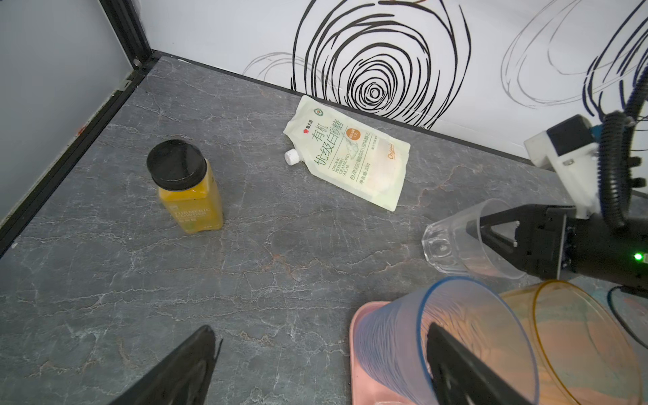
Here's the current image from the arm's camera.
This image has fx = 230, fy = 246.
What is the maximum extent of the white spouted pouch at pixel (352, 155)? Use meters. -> Around 0.205 meters
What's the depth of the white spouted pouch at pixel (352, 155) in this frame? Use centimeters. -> Around 36.6 centimeters
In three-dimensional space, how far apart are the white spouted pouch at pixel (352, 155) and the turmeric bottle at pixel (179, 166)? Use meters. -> Around 0.247 meters
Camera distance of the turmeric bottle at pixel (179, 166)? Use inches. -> Around 7.5 inches
